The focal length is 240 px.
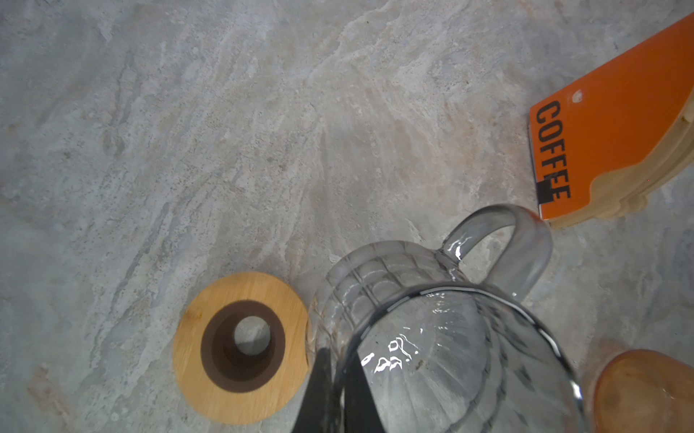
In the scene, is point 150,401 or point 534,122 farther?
point 534,122

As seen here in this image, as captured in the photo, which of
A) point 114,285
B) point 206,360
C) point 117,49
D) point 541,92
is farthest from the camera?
point 541,92

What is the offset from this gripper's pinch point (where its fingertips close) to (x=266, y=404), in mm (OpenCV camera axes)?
(-54, 75, 84)

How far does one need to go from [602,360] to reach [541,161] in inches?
7.37

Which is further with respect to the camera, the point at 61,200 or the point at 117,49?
the point at 117,49

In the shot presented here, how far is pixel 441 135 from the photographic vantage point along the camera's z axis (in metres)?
0.249

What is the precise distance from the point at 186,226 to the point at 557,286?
1.163 ft

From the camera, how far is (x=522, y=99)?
264mm

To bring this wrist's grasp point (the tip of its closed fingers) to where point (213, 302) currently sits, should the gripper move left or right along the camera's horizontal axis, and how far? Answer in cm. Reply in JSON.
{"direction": "left", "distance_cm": 9.5}

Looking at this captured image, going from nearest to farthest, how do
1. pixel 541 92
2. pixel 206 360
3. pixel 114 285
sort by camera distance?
1. pixel 206 360
2. pixel 114 285
3. pixel 541 92

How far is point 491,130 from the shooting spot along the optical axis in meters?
0.255

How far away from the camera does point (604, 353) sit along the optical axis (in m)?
0.233

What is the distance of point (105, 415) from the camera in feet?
0.621

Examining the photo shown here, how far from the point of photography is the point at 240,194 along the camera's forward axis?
222mm

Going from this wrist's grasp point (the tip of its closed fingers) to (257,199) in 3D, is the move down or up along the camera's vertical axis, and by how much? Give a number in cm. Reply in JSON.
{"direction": "up", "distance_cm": 7.0}

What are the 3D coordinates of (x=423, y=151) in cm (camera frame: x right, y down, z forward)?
(8.3, -6.6, 24.4)

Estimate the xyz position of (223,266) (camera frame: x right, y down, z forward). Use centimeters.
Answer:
(-10.3, 3.6, 21.3)

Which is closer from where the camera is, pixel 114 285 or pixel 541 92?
pixel 114 285

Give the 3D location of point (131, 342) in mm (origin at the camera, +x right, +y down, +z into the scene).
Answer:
(-171, 92, 198)

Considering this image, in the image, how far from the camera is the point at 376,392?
11.7 centimetres

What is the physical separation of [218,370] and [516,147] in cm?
33.5

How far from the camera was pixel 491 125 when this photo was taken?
10.07 inches

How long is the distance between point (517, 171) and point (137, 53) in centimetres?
39.0

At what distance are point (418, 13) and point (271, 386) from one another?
366mm

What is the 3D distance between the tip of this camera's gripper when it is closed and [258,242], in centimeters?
14.8

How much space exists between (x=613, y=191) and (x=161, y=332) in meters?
0.400

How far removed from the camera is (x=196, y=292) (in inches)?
8.18
